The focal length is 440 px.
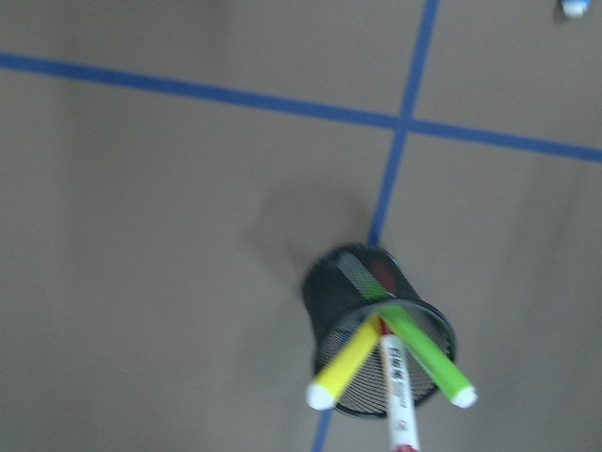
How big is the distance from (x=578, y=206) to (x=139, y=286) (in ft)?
1.173

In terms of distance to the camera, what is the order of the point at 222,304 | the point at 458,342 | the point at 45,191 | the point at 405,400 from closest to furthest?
the point at 405,400, the point at 45,191, the point at 222,304, the point at 458,342

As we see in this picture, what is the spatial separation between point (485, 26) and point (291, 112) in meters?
0.146

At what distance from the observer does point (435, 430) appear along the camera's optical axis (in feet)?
1.388

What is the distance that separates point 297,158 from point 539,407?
1.132 ft

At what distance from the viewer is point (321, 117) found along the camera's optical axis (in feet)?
1.013

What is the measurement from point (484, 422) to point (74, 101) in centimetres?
45.0

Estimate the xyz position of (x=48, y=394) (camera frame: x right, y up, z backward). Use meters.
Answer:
(-0.211, -0.139, -0.363)

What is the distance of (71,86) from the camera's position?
28.5cm

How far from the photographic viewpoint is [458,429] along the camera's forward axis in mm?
426

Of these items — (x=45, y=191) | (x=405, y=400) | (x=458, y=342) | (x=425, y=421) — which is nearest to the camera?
(x=405, y=400)

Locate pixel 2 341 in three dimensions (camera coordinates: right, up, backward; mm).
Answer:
(-235, -89, -342)

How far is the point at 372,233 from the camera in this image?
0.344 m

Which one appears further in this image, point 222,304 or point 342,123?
point 222,304

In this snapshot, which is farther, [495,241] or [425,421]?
[425,421]

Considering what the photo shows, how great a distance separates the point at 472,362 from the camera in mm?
398

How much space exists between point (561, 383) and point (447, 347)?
221 millimetres

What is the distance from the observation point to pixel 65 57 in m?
0.279

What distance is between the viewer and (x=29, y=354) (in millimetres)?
348

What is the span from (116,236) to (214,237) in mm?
72

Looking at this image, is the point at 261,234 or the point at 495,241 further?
the point at 495,241

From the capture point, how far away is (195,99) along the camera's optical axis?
0.296m

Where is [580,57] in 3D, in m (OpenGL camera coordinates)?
(0.202, 0.123, -0.314)
